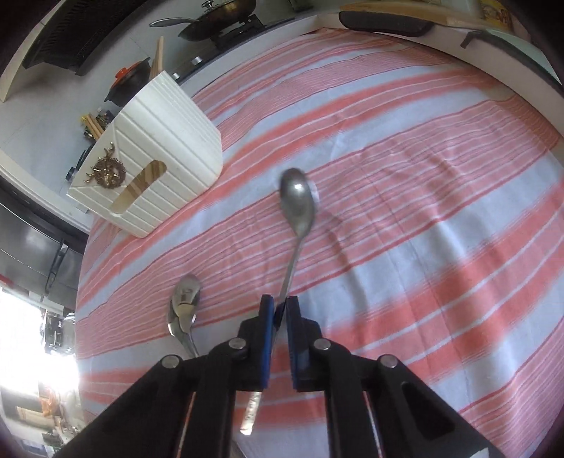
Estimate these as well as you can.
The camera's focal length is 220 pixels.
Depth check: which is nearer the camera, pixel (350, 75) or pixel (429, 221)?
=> Pixel (429, 221).
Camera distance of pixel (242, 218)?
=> 0.172 metres.
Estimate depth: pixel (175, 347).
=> 0.150 metres.
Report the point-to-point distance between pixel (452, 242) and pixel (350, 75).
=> 0.227 metres.
